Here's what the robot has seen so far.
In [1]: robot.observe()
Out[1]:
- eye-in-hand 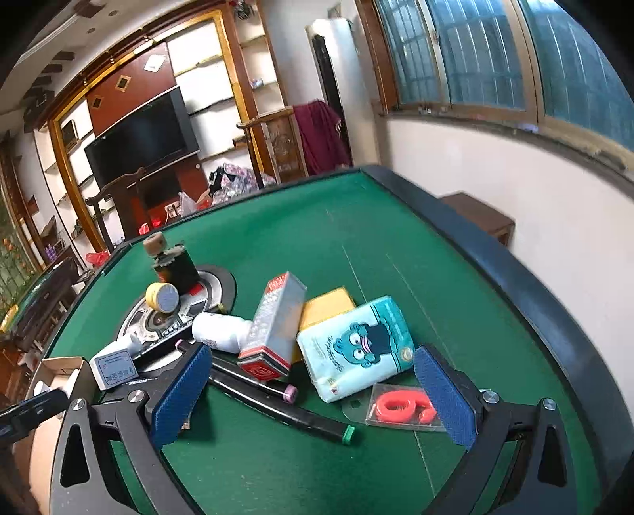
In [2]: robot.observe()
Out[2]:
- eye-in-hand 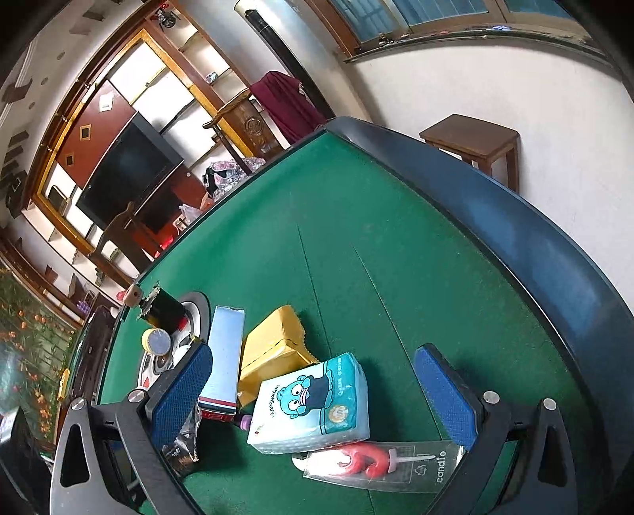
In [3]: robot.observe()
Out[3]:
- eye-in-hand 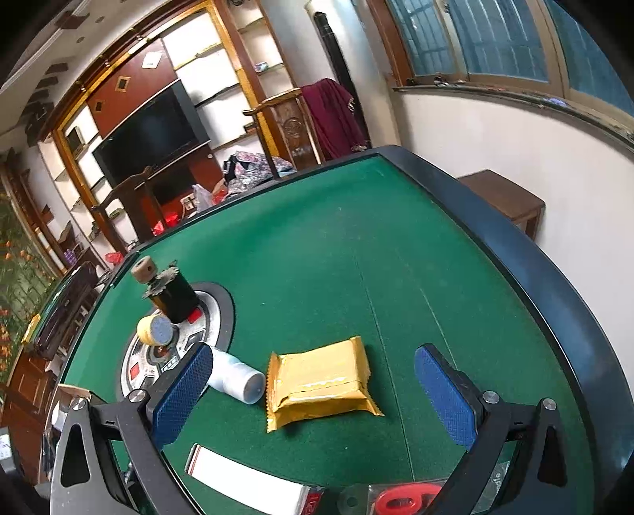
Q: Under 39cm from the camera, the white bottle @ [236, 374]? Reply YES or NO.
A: YES.
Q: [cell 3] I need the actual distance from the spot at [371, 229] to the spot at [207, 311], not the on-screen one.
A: About 23.7cm apart.
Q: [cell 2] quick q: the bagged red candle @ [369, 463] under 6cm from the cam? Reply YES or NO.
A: NO.
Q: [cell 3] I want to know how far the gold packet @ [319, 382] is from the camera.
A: It's about 14.9cm away.
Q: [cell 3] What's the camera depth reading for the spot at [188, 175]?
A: The camera is 197.6cm from the spot at [188, 175].
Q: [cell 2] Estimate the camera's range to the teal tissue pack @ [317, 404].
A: The depth is 12.4cm.
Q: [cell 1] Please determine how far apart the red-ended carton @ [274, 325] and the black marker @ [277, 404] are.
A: Roughly 5.9cm.
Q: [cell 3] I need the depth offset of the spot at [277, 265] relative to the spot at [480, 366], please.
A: 17.6cm behind.
